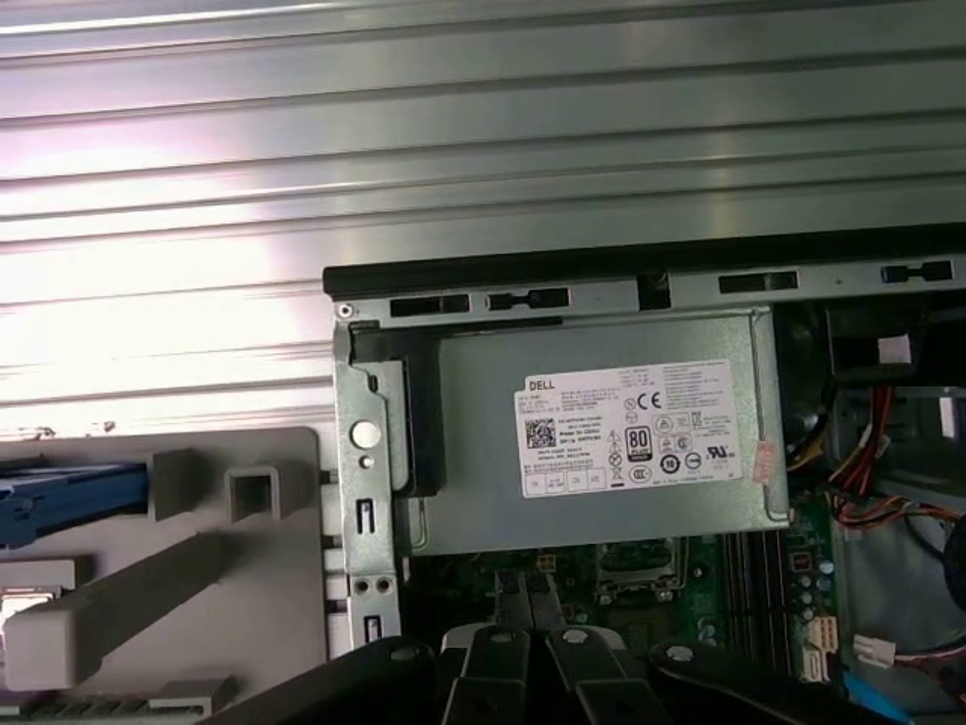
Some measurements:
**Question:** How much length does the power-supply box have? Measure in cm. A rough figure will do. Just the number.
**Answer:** 12

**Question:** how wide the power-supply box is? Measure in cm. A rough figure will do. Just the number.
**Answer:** 8

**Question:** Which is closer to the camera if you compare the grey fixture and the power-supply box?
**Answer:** power-supply box

